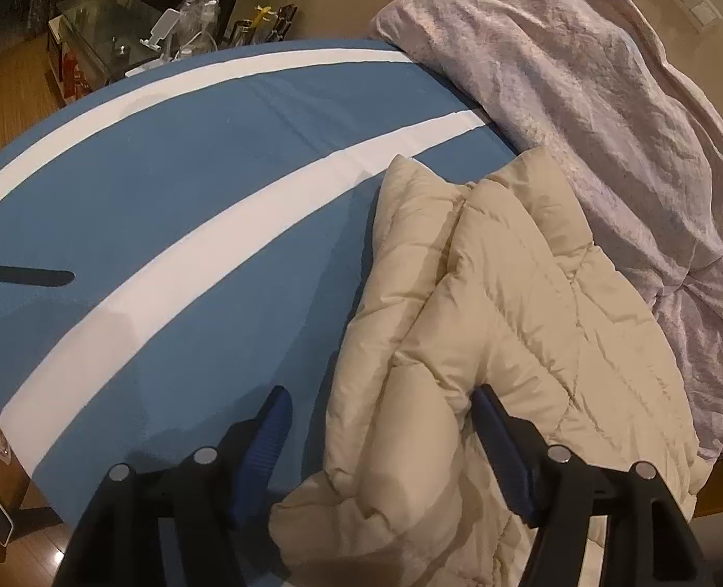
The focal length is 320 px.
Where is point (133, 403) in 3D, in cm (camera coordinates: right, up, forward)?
(-8.8, -4.0, 9.5)

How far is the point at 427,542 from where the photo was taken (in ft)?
0.26

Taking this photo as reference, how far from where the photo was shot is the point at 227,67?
0.633ft

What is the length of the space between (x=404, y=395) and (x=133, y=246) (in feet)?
0.43

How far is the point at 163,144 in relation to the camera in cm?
14.4

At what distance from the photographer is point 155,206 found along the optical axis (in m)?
0.13

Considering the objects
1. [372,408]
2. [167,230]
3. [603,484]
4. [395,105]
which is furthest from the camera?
[395,105]

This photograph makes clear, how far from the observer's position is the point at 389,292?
12.7 centimetres

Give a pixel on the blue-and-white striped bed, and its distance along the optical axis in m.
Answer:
(174,205), 0.135 m

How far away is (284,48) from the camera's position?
0.776ft

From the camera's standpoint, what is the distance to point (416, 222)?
14.4 centimetres

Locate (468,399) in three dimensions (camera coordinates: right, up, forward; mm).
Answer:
(38, -38, 108)

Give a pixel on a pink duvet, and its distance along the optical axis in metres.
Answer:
[595, 126], 0.301 metres

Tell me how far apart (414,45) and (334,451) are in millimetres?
471

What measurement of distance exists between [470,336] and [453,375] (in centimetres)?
1.6

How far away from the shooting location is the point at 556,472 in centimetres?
6.0

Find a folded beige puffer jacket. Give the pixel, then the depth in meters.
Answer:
(490, 347), 0.115 meters

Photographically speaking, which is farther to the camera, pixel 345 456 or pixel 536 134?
pixel 536 134

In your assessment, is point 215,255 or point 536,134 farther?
point 536,134

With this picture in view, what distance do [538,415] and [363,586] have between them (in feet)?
0.33
